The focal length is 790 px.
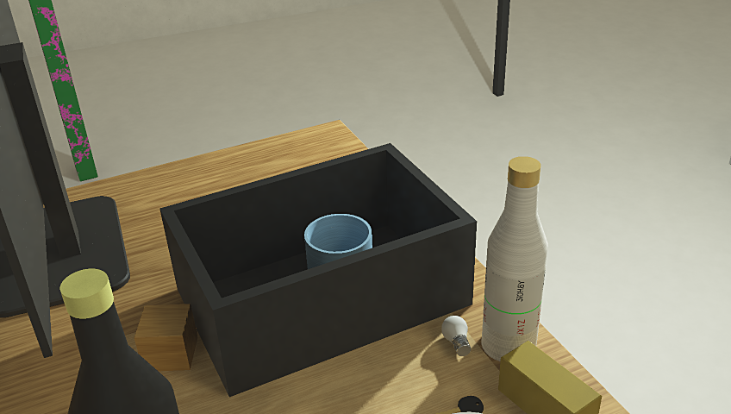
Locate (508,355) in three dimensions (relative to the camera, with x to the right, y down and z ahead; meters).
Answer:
(0.143, 0.149, 0.795)

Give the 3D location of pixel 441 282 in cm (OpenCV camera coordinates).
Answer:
(8.5, 8.4, 89.0)

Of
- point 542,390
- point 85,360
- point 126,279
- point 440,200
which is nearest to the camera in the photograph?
point 85,360

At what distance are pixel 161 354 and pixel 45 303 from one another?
130 mm

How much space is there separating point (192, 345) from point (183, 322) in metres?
0.040

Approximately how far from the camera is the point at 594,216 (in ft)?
8.300

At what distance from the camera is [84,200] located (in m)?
1.134

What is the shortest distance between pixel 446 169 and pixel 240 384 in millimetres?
2044

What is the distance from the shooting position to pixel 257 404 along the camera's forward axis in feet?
2.682

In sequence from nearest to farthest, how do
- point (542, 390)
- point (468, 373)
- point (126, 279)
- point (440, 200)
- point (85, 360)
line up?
point (85, 360), point (542, 390), point (468, 373), point (440, 200), point (126, 279)

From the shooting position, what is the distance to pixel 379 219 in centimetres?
105.5

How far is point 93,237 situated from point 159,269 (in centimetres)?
11.7

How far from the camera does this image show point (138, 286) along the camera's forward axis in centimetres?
98.4

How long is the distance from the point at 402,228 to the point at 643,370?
120.9cm

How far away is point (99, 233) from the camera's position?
106.5 cm

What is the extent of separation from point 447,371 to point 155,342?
31.1 centimetres

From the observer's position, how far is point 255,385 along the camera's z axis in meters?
0.836

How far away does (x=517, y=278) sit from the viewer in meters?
0.788

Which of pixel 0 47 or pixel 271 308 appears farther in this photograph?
pixel 0 47

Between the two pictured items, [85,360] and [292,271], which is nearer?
[85,360]

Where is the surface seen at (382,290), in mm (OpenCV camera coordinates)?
(18, 89, 852)

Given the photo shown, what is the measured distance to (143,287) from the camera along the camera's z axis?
98.2 centimetres
